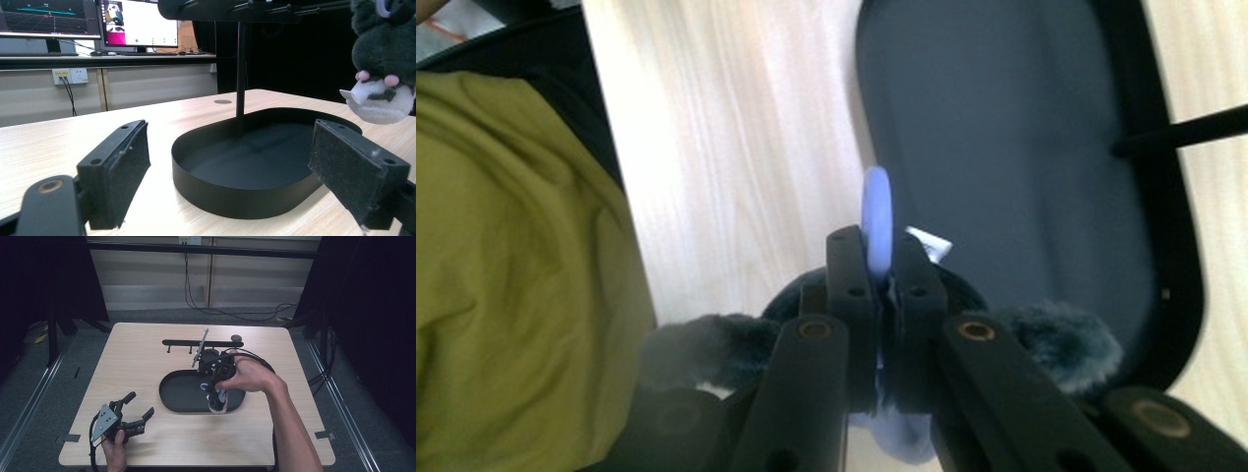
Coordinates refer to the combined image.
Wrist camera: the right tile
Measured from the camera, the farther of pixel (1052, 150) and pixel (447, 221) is pixel (447, 221).
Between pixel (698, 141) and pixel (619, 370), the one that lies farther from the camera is pixel (619, 370).
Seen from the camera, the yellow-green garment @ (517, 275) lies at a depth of 31 centimetres.
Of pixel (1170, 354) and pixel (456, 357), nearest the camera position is pixel (1170, 354).
